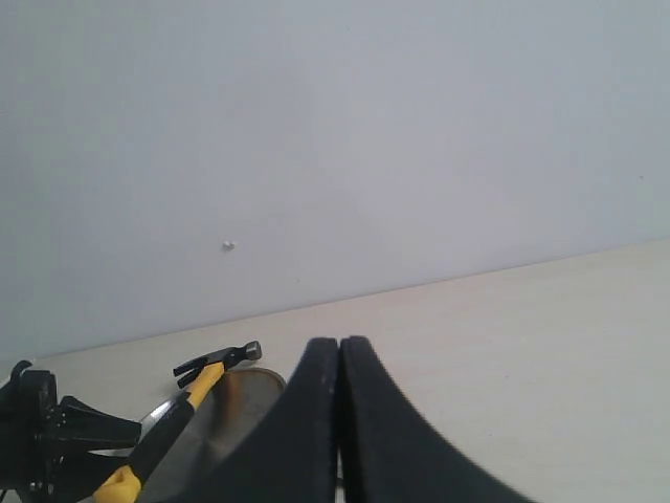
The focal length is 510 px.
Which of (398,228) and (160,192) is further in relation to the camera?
(160,192)

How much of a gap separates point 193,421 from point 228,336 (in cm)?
20.0

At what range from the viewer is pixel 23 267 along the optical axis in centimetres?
89.6

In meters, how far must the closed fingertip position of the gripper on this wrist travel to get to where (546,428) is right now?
0.351

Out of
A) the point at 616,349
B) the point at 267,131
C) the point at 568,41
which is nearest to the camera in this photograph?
the point at 616,349

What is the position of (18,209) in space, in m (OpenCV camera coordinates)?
(-0.507, -0.037, 0.838)

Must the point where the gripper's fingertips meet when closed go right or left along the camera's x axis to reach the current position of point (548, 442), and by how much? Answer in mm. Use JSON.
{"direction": "right", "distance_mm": 160}

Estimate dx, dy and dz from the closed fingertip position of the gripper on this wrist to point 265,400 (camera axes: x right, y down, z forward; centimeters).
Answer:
(-7.6, 15.2, 45.1)

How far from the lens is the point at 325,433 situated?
7.8cm

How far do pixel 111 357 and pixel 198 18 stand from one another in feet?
1.867

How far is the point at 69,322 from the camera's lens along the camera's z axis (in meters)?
0.930

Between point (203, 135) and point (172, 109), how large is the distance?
5.3 centimetres

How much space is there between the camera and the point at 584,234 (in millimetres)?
629

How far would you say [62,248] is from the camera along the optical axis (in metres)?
0.854

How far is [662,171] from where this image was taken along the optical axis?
0.577m

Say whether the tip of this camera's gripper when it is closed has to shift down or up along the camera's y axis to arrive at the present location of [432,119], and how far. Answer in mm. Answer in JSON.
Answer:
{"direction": "up", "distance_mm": 167}

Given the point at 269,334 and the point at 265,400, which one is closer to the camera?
the point at 265,400

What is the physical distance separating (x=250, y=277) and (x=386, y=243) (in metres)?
0.222

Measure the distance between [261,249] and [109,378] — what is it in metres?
0.309

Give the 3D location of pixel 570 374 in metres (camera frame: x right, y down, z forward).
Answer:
(0.207, 0.124, 0.455)

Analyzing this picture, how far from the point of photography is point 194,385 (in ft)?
1.829

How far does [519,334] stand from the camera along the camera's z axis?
0.534 meters

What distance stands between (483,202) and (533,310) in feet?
0.485

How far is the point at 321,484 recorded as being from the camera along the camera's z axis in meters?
0.064

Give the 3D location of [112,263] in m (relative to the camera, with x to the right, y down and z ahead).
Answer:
(-0.358, 0.051, 0.841)

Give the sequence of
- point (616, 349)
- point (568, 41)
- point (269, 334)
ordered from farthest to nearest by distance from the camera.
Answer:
point (269, 334) > point (568, 41) > point (616, 349)

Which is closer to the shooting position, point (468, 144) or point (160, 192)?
point (468, 144)
